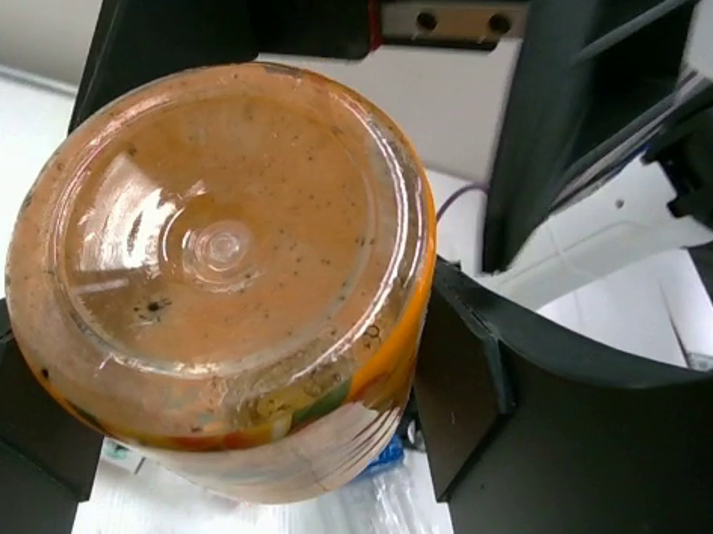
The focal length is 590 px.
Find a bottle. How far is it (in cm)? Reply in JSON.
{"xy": [222, 249], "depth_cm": 9.1}
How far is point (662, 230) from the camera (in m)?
0.413
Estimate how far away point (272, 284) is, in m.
0.085
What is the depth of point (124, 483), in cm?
47.9
